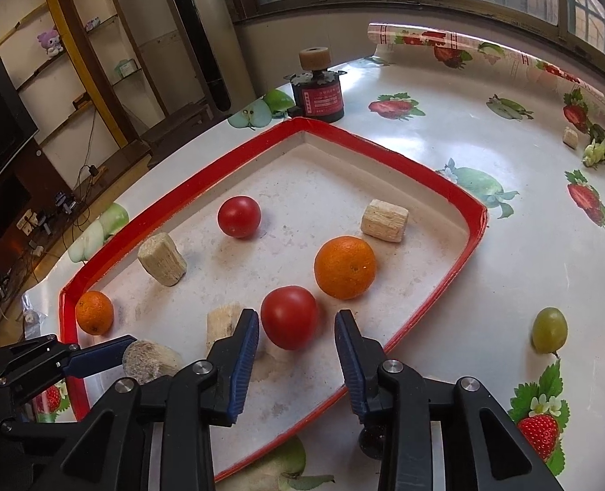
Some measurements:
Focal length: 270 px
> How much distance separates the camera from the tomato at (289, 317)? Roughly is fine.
About 5 inches.
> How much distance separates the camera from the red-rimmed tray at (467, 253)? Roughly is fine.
About 5 inches.
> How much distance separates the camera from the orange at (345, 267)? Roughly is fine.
About 5 inches.
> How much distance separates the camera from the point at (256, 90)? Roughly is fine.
About 75 inches.
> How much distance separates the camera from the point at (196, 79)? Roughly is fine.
About 64 inches.
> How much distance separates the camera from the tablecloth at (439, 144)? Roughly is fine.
About 9 inches.
